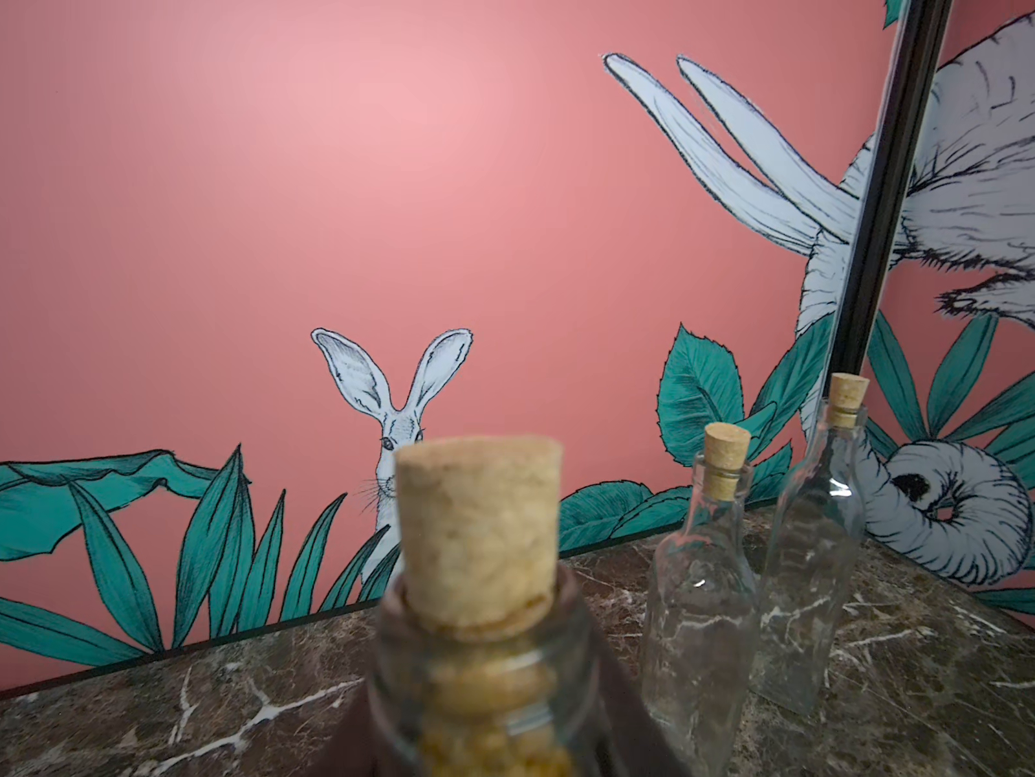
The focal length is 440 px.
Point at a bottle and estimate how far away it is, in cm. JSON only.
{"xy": [821, 516], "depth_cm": 32.9}
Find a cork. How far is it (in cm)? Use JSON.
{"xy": [726, 441], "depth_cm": 23.0}
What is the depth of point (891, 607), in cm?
48.2
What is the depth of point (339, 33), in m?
0.379
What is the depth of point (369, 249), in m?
0.428
